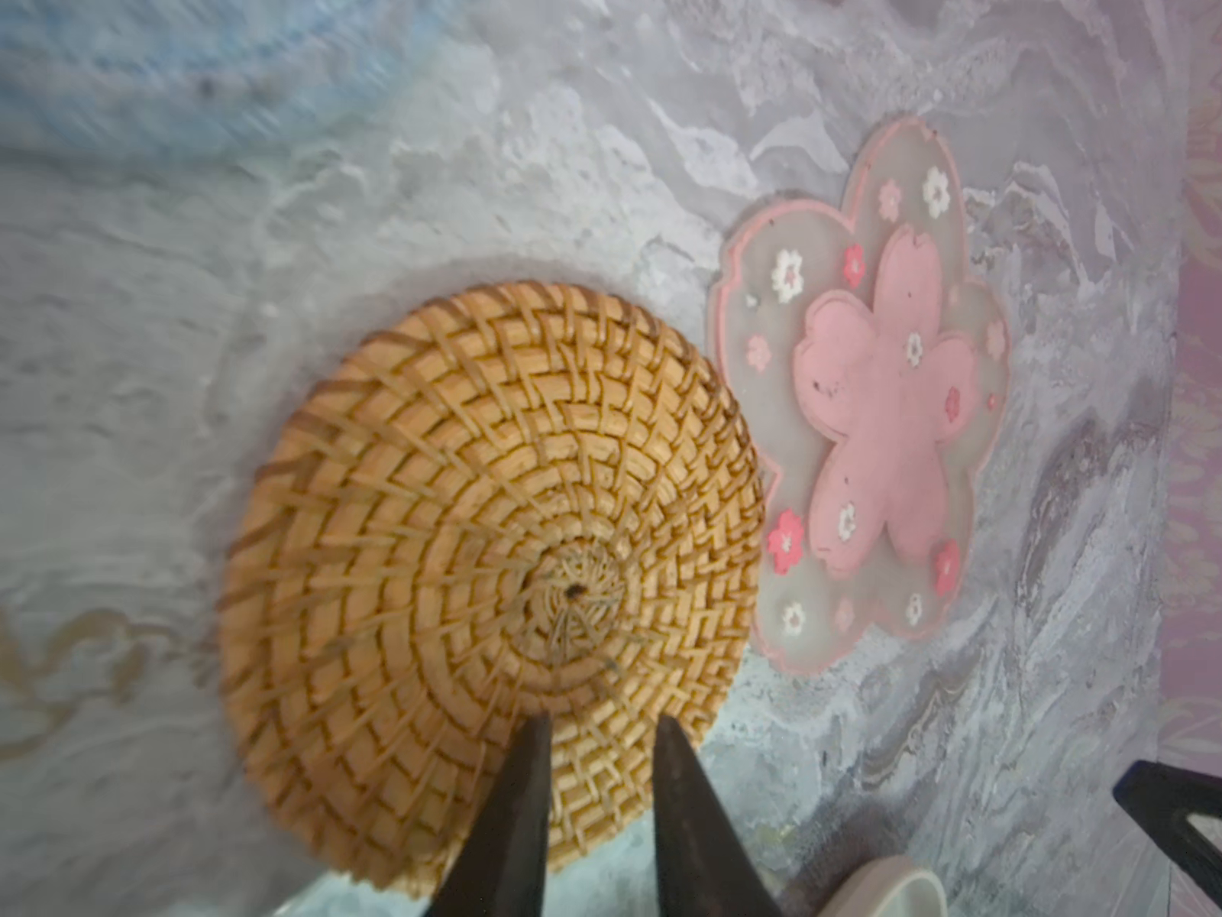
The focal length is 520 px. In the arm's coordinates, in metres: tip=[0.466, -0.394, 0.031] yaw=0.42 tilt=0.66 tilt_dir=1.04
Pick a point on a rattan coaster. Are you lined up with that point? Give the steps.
Rattan coaster: at (499, 545)
Where the gripper would land if lowered vertically: (574, 721)
Gap right in the image ≈ -0.015 m
Gap up in the image ≈ 0.035 m
Image right, in the arm's axes = (cos(yaw), sin(yaw)) = (cos(0.42), sin(0.42)) = (0.913, 0.408)
Image up, in the arm's axes = (-sin(yaw), cos(yaw)) = (-0.408, 0.913)
Move = gap right × image right + gap up × image up = -0.015 × (0.913, 0.408) + 0.035 × (-0.408, 0.913) = (-0.028, 0.026) m
Goal = tip + move = (0.466, -0.394) + (-0.028, 0.026) = (0.438, -0.368) m
Distance to move = √((-0.028)² + 0.026²) = 0.038 m
Lined up (within 0.02 m)? 0.038 ≥ 0.02, so no
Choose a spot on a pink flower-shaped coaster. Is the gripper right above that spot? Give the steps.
Pink flower-shaped coaster: at (861, 335)
Where the gripper would land if lowered vertically: (574, 721)
Gap right in the image ≈ 0.096 m
Gap up in the image ≈ 0.075 m
Image right, in the arm's axes = (cos(yaw), sin(yaw)) = (cos(0.42), sin(0.42)) = (0.913, 0.408)
Image up, in the arm's axes = (-sin(yaw), cos(yaw)) = (-0.408, 0.913)
Move = gap right × image right + gap up × image up = 0.096 × (0.913, 0.408) + 0.075 × (-0.408, 0.913) = (0.057, 0.108) m
Goal = tip + move = (0.466, -0.394) + (0.057, 0.108) = (0.523, -0.286) m
Distance to move = √(0.057² + 0.108²) = 0.122 m
Lined up (within 0.02 m)? 0.122 ≥ 0.02, so no
